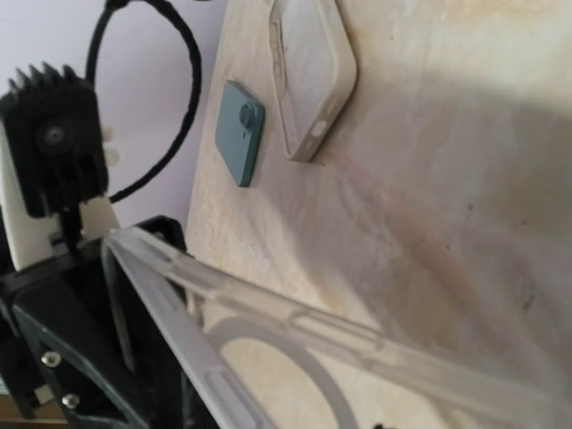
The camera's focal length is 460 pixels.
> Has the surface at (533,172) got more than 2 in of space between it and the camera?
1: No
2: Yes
2
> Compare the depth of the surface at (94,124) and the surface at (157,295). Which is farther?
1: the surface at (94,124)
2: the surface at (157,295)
1
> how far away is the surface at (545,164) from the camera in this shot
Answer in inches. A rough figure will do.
4 in
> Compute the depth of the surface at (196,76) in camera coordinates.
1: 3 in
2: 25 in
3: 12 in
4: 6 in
2
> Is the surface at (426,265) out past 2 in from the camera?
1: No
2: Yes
2
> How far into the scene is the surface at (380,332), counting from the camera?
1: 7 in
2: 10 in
1
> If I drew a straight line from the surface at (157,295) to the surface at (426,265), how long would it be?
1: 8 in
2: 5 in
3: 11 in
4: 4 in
4
